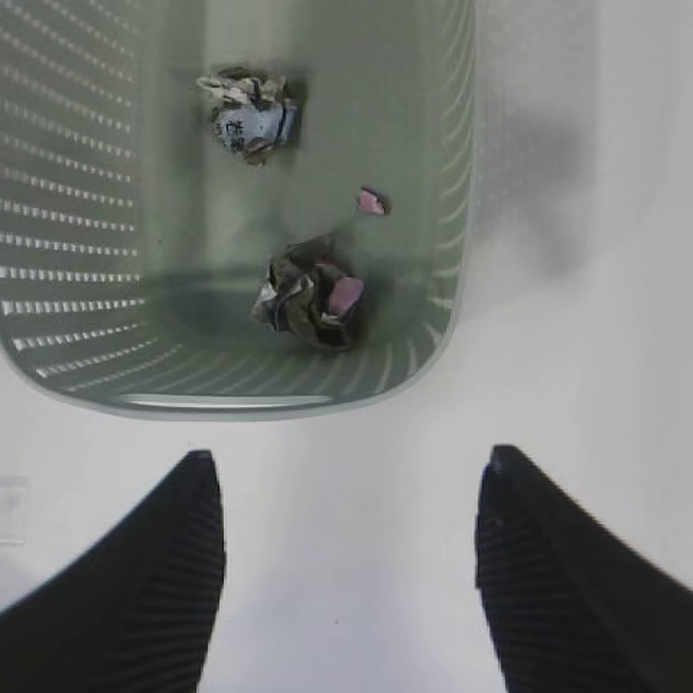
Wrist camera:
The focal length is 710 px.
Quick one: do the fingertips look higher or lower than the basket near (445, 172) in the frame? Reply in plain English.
The fingertips are lower in the frame.
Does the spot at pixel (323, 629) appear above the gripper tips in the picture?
No.
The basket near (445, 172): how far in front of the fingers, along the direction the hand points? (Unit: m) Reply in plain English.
The forward distance from the fingertips along the gripper's pointing direction to the basket near (445, 172) is 0.181 meters.
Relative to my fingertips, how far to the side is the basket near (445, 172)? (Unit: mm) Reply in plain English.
The sideways correction needed to align the end effector with the basket near (445, 172) is 43 millimeters right.
